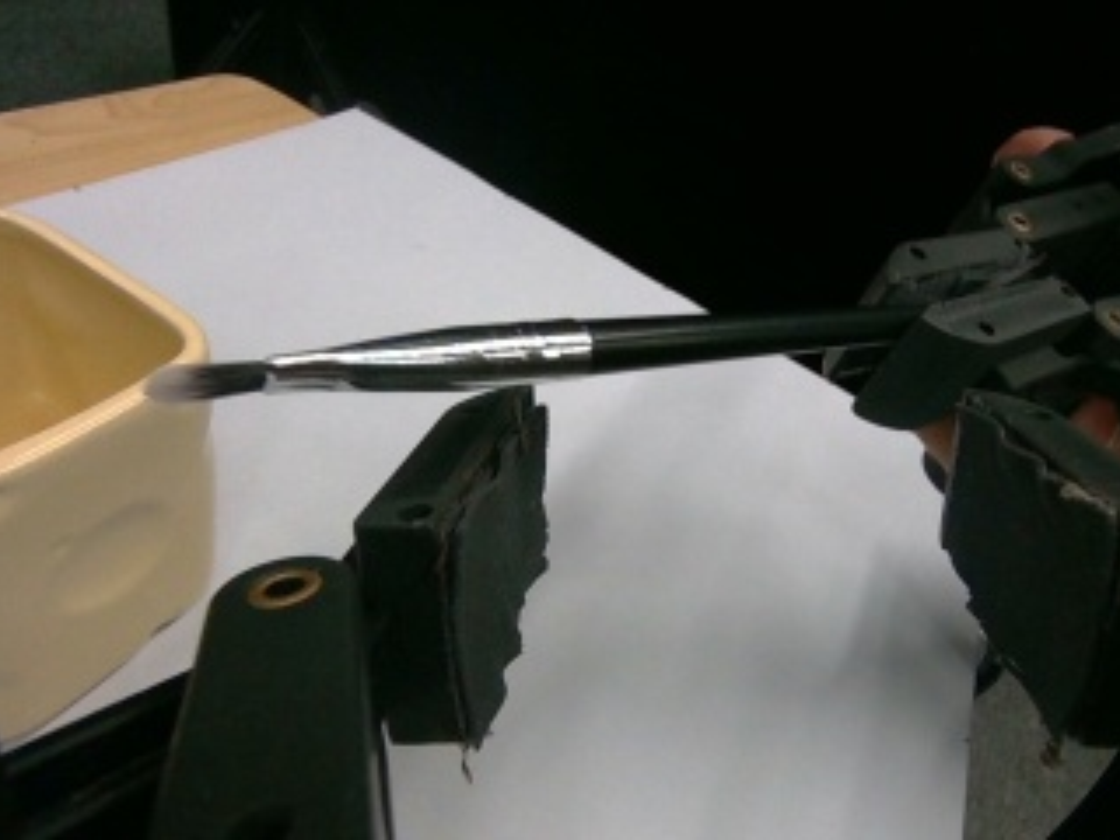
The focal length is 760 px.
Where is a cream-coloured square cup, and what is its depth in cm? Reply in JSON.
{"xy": [40, 474], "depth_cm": 15.8}
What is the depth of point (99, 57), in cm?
151.6
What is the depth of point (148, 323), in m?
0.199
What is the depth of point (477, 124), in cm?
117.2
